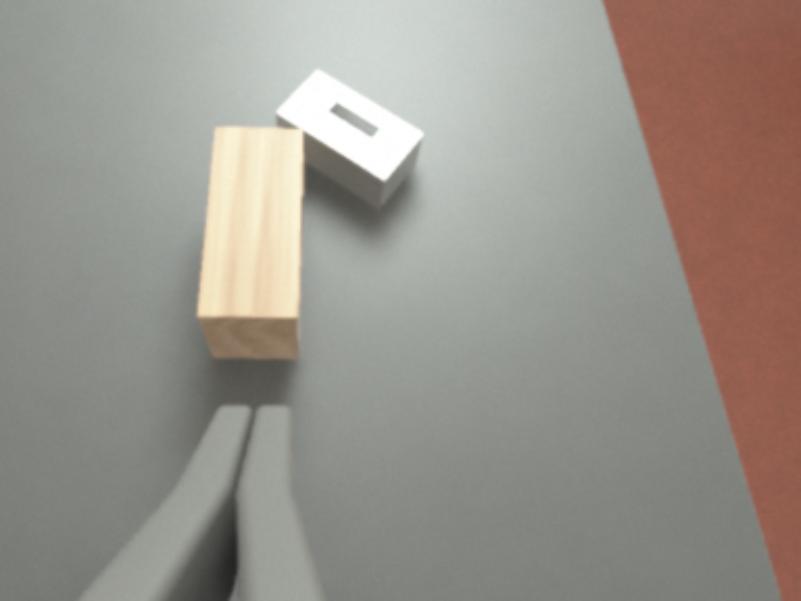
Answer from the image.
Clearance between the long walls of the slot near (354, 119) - 0.008 m
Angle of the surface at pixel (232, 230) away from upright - 90°
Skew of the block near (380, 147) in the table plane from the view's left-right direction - 34°
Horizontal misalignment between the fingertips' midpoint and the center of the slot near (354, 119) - 0.189 m
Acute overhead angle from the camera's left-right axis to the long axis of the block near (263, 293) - 88°
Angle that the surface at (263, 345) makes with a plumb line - 0°
